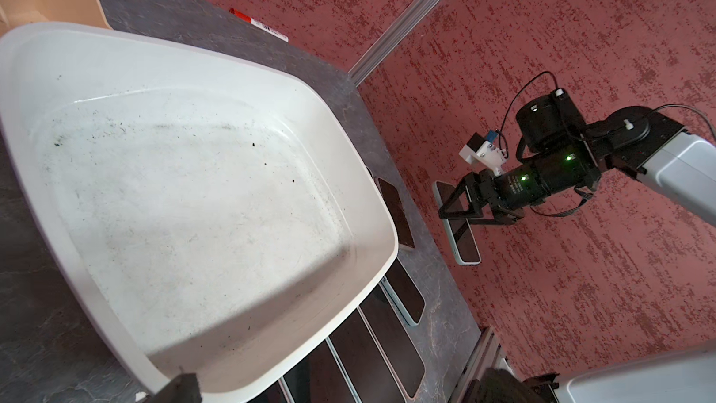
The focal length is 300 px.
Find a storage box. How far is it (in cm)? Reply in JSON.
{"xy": [72, 248], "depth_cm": 15.5}
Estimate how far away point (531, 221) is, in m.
0.661
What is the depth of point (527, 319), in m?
0.681
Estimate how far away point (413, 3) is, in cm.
74.5
